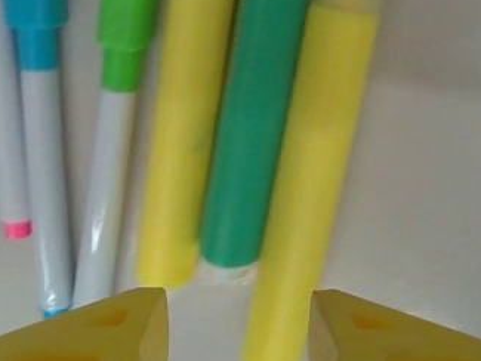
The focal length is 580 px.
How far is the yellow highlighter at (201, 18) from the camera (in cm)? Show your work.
Physical span ≈ 1.4 cm
Endpoints: (168, 13), (231, 23)
Span in the image = √((231 − 168)² + (23 − 13)²) = 64 px
Depth = focal length × physical span / span in the image = 580 × 1.4 / 64 = 12.7 cm
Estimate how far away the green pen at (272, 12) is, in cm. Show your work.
Physical span ≈ 1.4 cm
Endpoints: (240, 6), (304, 19)
Span in the image = √((304 − 240)² + (19 − 6)²) = 65 px
Depth = focal length × physical span / span in the image = 580 × 1.4 / 65 = 12.5 cm
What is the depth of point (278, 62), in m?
0.13
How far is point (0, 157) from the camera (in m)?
0.15
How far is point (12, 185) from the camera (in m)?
0.15
